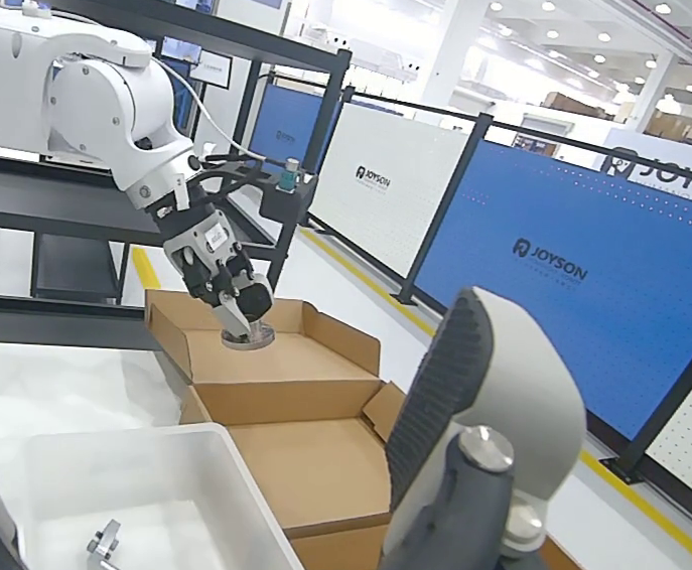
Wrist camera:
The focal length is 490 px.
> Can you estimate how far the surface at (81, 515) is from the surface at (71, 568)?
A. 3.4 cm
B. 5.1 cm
B. 5.1 cm
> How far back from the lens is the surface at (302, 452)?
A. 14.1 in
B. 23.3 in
B. 23.3 in
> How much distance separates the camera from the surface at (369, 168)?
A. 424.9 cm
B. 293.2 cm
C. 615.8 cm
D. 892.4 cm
B. 293.2 cm
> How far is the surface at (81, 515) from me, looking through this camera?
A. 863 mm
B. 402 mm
B. 402 mm
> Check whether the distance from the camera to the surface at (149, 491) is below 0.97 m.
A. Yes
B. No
A. Yes
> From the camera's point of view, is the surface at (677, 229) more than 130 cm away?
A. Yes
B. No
A. Yes
